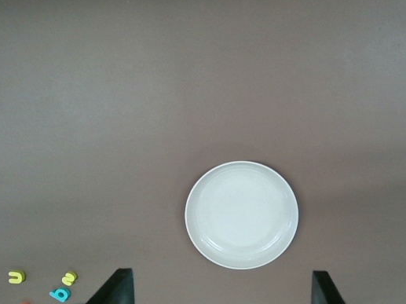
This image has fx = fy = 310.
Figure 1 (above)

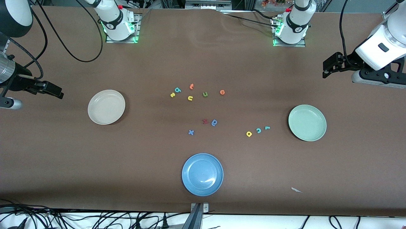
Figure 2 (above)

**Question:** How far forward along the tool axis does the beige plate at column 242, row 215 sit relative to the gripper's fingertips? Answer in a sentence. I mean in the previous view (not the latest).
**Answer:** Measured along the approach axis, the fingertips are short of the beige plate at column 242, row 215 by 38.1 centimetres.

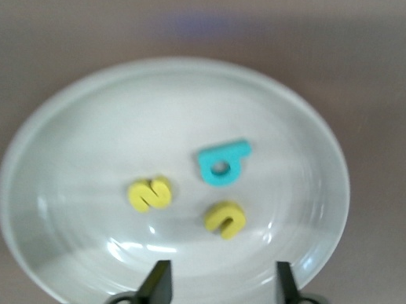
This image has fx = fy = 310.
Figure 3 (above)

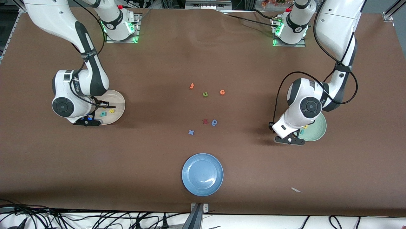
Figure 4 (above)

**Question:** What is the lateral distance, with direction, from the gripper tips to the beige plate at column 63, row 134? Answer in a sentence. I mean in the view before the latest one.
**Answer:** The left/right gap between the gripper fingers and the beige plate at column 63, row 134 measures 8.1 centimetres to the left.

